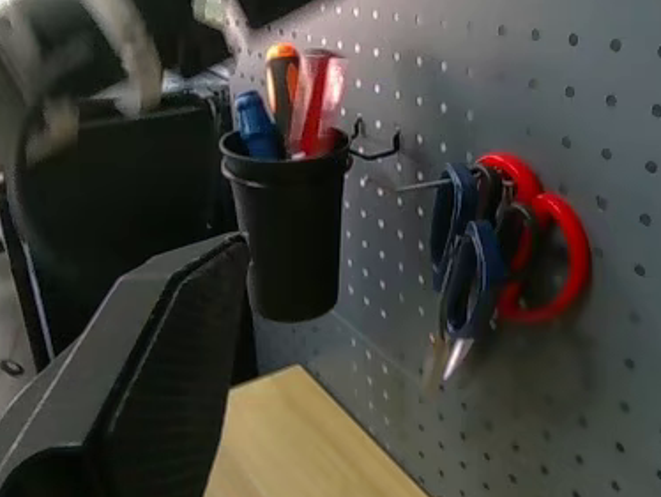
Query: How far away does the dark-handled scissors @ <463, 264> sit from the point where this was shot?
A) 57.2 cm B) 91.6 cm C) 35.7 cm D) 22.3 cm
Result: C
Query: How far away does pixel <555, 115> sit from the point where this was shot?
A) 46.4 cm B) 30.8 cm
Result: B
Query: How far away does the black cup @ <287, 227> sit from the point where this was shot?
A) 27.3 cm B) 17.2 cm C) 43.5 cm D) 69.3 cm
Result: C
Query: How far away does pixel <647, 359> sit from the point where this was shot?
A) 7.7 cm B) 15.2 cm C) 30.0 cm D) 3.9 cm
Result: C
